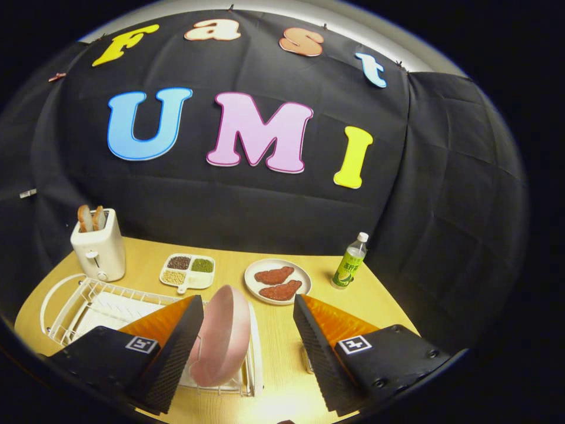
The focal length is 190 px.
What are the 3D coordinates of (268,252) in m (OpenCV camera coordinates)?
(-0.054, 0.193, 0.775)

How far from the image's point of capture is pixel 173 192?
56.4 cm

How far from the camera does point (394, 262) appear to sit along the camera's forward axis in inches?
35.39

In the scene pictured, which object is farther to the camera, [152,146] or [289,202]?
[289,202]

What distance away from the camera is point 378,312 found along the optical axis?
46.1 cm

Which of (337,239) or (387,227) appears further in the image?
(387,227)

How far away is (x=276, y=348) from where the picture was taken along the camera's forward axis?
0.313 m

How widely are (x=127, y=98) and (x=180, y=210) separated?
526 millimetres

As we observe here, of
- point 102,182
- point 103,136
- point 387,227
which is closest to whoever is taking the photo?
point 103,136

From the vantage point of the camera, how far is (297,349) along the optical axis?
1.038ft

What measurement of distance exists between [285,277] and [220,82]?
0.736m

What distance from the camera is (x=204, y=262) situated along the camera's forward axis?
20.84 inches

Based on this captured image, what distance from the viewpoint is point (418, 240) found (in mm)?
789

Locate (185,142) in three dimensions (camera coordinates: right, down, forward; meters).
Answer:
(-0.294, -0.255, 0.513)

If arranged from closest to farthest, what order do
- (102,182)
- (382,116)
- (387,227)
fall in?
(102,182), (382,116), (387,227)

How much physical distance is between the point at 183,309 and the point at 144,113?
662 mm

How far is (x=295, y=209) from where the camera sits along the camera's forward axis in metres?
0.735

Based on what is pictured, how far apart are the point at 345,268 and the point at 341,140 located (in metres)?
0.531

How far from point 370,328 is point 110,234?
20.75 inches

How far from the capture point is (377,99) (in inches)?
25.99

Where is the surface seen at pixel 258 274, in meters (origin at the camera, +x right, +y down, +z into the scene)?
(-0.068, 0.208, 0.534)

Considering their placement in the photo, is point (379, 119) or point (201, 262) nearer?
point (201, 262)

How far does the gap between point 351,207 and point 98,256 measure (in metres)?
0.938
